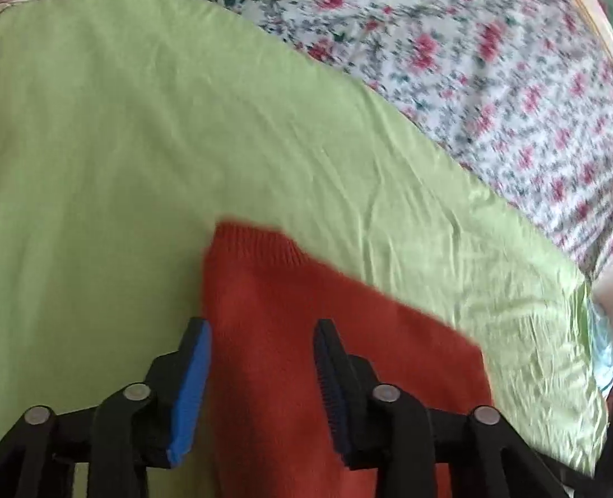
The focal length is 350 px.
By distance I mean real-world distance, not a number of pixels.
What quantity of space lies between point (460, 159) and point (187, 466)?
549mm

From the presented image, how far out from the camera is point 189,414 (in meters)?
0.077

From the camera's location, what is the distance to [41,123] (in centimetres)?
18.2

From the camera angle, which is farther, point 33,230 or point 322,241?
point 322,241

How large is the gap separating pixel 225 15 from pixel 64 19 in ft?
0.599

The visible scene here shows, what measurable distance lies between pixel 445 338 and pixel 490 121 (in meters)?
0.380

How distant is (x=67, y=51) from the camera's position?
21.0 centimetres

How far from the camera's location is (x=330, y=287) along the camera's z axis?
0.222 metres

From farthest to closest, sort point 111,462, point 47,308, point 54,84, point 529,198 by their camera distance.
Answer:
point 529,198, point 54,84, point 47,308, point 111,462

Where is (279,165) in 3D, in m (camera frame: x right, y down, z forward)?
(-0.023, -0.074, 0.302)

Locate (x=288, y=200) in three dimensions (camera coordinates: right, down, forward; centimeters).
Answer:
(-1.5, -4.2, 29.5)

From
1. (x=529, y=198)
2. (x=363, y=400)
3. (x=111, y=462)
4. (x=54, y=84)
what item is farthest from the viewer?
(x=529, y=198)

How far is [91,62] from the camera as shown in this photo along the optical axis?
22.1 centimetres

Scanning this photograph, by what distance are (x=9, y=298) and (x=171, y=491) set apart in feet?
0.441

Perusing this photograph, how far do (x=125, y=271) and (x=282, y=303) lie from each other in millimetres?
94

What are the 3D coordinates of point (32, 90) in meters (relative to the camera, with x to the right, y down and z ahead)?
(-0.208, -0.124, 0.184)

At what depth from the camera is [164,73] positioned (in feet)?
0.860

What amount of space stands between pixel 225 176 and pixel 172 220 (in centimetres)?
6.5

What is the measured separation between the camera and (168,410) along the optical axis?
0.231 ft

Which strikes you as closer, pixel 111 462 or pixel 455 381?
pixel 111 462

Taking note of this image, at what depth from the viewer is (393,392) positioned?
3.17 inches

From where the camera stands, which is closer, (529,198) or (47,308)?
(47,308)

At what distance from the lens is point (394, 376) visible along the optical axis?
8.62 inches
